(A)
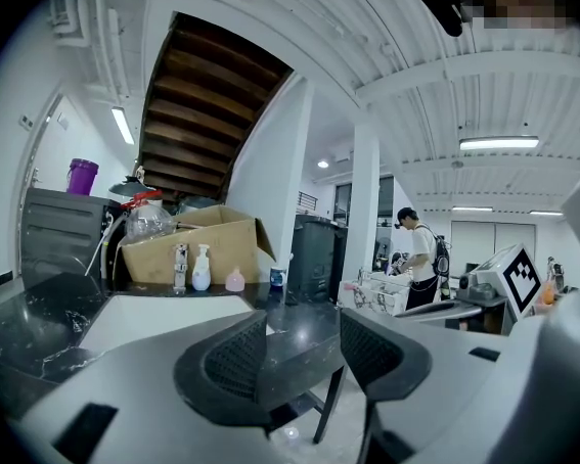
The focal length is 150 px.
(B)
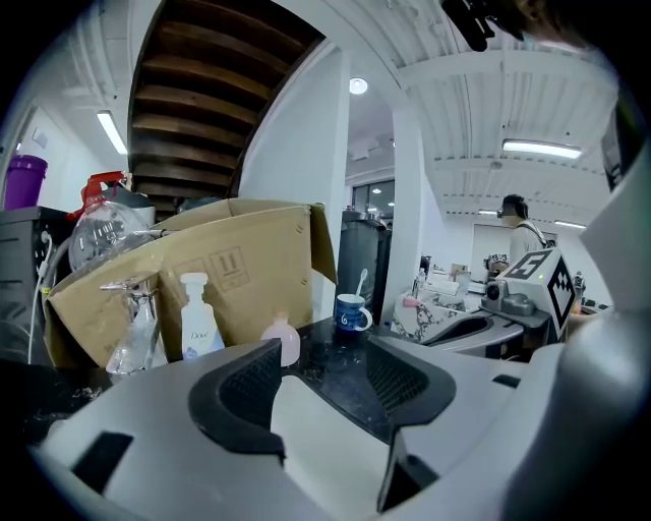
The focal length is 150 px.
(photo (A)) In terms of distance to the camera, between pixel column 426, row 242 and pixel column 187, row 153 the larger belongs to pixel column 187, row 153.
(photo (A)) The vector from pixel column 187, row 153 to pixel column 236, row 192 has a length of three feet.
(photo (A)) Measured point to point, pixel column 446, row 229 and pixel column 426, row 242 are eighteen feet apart.
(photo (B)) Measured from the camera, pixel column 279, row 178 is four feet away.
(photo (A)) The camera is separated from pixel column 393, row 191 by fifteen feet.
